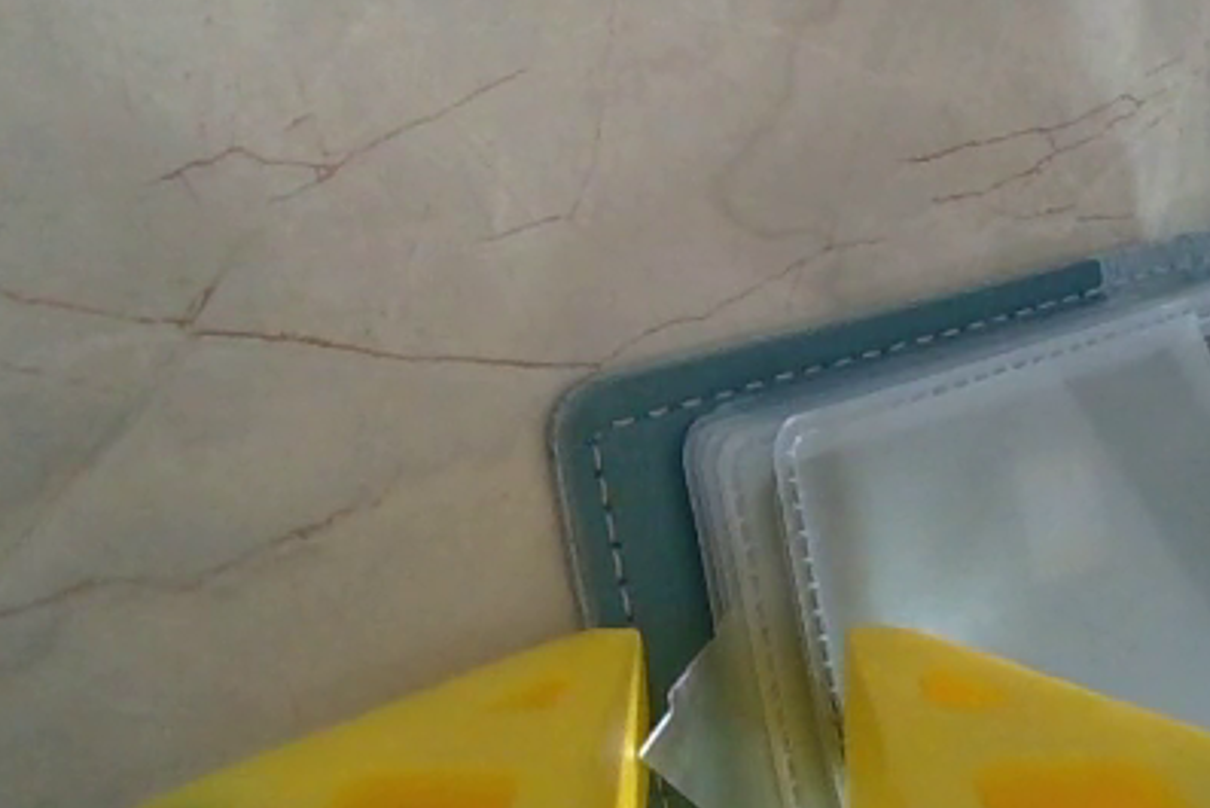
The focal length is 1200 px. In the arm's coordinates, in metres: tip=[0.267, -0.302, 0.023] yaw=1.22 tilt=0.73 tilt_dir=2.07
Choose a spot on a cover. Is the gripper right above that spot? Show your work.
Cover: pixel (608, 492)
Spot straight below the gripper: (734, 691)
Offset right in the image ≈ -0.008 m
Offset up in the image ≈ 0.015 m
Image right, in the arm's axes = (cos(yaw), sin(yaw)) = (cos(1.22), sin(1.22)) = (0.344, 0.939)
Image up, in the arm's axes = (-sin(yaw), cos(yaw)) = (-0.939, 0.344)
Move = offset right * image right + offset up * image up = -0.008 * (0.344, 0.939) + 0.015 * (-0.939, 0.344) = (-0.017, -0.002) m
New position = tip + move = (0.267, -0.302) + (-0.017, -0.002) = (0.250, -0.304) m
Distance to move = sqrt((-0.017)^2 + (-0.002)^2) = 0.017 m
Lined up (within 0.02 m)? 0.017 < 0.02, so yes
